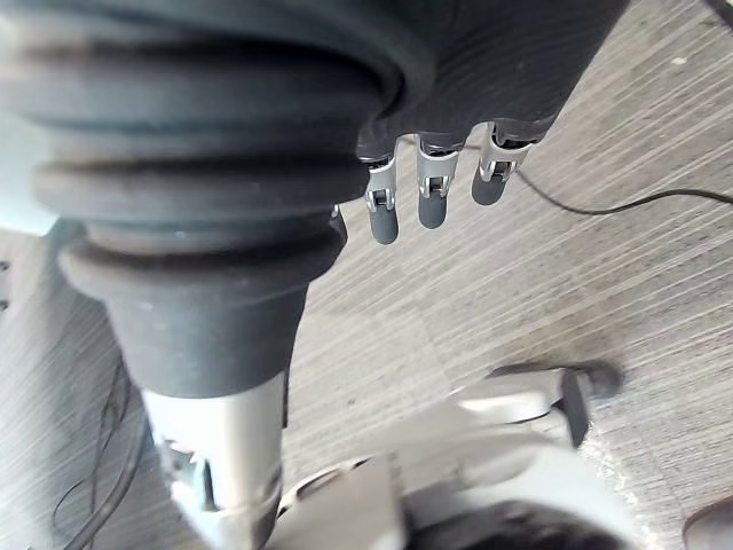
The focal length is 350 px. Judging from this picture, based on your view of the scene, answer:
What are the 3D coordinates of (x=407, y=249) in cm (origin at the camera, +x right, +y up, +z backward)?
(10.4, 8.8, -74.5)

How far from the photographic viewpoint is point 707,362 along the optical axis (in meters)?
0.483

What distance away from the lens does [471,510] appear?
0.168 m

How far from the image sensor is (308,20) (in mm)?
48

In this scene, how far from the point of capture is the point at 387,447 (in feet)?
0.782

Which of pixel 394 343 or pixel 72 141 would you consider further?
pixel 394 343

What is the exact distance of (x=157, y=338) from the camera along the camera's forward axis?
60 millimetres

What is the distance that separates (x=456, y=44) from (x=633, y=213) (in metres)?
0.640

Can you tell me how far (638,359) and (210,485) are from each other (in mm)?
637

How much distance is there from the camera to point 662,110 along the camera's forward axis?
53.9 centimetres

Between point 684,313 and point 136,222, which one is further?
point 684,313

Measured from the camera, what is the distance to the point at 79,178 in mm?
49

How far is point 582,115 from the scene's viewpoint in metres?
0.598

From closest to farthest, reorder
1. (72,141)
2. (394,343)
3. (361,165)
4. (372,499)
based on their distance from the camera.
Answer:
(72,141)
(361,165)
(372,499)
(394,343)

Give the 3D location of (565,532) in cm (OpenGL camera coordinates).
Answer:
(10.0, -11.7, -16.6)

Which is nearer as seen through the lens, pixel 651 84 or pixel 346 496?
pixel 346 496

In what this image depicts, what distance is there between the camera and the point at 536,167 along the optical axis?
628 millimetres

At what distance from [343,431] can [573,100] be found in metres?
0.785

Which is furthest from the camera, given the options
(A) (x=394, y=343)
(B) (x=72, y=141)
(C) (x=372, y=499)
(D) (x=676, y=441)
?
(A) (x=394, y=343)

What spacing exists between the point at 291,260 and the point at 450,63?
56 millimetres

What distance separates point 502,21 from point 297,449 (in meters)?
0.887

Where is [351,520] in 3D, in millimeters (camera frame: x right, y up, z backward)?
(-4, -108, -161)
